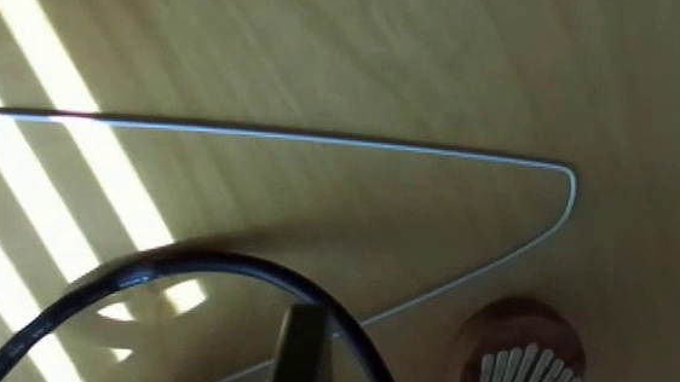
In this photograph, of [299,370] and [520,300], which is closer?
[299,370]

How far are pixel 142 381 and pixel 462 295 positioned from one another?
0.125 m

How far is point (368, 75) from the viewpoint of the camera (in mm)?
317

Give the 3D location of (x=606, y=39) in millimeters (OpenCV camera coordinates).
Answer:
(98, -56, 321)

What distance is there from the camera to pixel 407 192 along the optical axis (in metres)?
0.327

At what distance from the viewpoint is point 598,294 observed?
342 millimetres

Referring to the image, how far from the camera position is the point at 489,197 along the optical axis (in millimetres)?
330

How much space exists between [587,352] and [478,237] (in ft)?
0.222

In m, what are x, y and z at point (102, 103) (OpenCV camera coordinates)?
(-0.081, -0.030, 0.312)

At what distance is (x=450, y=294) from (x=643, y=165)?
0.089 metres

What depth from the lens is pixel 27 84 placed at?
309 millimetres

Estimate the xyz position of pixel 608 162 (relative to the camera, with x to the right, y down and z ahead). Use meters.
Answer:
(0.102, -0.011, 0.331)

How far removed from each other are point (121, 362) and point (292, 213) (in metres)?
0.084

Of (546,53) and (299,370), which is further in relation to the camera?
(546,53)

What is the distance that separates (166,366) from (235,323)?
0.100 ft

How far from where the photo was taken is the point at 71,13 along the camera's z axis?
305mm

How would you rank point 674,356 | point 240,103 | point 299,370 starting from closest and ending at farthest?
point 299,370, point 240,103, point 674,356

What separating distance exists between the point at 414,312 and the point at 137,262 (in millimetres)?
104

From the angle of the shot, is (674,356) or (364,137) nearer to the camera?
(364,137)

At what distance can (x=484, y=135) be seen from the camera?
32.5 cm

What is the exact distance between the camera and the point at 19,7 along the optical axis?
30.3 centimetres

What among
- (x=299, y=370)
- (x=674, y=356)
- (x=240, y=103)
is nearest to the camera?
(x=299, y=370)

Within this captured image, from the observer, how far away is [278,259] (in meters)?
0.329
